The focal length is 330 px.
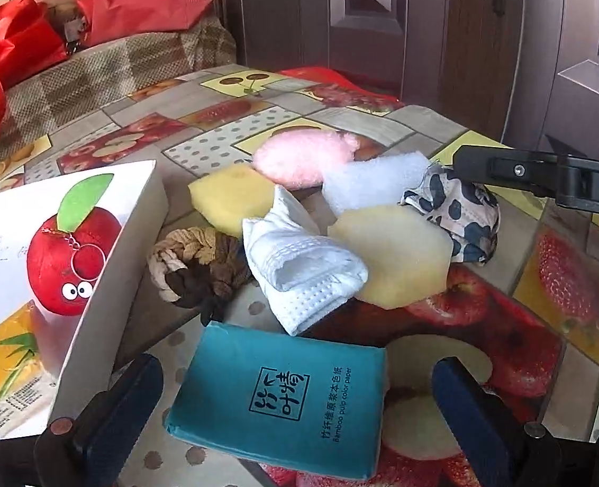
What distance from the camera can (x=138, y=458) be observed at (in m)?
0.103

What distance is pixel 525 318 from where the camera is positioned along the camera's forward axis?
151 mm

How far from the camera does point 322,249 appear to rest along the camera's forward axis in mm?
123

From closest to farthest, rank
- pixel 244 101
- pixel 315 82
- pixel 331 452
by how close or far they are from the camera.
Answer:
pixel 331 452 → pixel 244 101 → pixel 315 82

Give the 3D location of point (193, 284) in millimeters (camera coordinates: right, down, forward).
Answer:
(-54, 20, 158)

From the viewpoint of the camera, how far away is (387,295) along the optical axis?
0.152 meters

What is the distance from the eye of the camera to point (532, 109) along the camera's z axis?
0.432 m

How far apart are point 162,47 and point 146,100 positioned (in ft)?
0.689

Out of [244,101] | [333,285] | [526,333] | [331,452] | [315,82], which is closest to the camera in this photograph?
[331,452]

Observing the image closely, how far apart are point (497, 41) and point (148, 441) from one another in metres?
0.559

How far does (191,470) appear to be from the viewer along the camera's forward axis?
0.334ft

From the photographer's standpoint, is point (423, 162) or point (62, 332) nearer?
point (62, 332)

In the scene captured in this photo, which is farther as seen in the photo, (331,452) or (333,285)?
(333,285)

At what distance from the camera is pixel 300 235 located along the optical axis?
136mm

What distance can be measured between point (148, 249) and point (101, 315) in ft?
0.233

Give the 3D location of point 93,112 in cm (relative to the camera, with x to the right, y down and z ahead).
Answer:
(-36.1, -24.0, 45.9)

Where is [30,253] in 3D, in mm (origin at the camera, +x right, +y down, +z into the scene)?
(-149, 2, 136)

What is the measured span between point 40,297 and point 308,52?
0.867 m

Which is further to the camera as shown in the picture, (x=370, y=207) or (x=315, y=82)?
(x=315, y=82)

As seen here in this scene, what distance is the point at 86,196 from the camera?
15.2 centimetres

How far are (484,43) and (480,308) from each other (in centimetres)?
41.7

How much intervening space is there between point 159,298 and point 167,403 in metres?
0.064

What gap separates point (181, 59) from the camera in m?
0.597
